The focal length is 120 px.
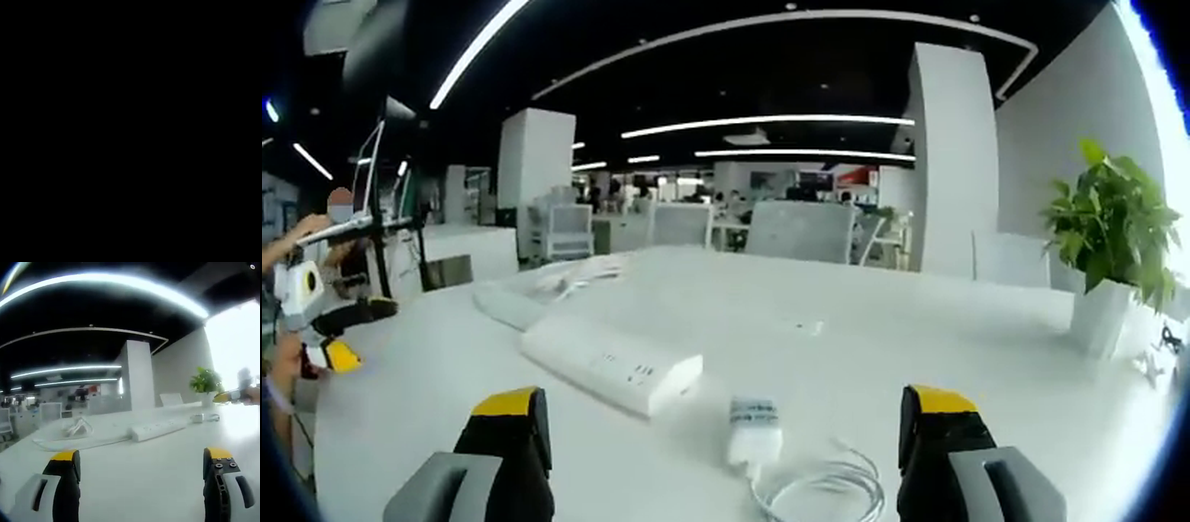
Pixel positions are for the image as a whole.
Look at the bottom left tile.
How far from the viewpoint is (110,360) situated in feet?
14.855

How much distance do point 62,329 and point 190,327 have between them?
3.334m

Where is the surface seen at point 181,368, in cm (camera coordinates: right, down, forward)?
(140.8, -66.6, 291.5)

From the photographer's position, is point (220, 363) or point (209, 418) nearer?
point (209, 418)

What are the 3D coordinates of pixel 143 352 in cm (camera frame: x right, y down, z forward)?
(43.8, -136.1, 374.0)

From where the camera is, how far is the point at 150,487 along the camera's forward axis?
111 millimetres

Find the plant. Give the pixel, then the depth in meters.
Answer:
(205,380), 0.849 meters

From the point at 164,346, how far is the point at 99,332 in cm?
216.3

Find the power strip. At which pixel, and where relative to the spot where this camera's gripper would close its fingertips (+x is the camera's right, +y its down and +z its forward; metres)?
[158,428], offset (0.076, 0.053, 0.193)

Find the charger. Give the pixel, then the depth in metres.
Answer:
(199, 417), 0.391 metres

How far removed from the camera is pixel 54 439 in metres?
0.302

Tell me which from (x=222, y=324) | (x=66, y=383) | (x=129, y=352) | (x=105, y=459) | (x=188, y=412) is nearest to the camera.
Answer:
(x=105, y=459)

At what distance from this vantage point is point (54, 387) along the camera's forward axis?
3.988m

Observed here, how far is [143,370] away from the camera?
3705 millimetres

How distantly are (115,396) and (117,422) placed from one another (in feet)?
3.110

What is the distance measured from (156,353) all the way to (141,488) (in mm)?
4407

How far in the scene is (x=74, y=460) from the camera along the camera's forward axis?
0.080 meters

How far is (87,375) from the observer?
4.553 meters

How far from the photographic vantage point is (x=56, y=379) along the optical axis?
404.1 cm

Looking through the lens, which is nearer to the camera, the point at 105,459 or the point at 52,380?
the point at 105,459
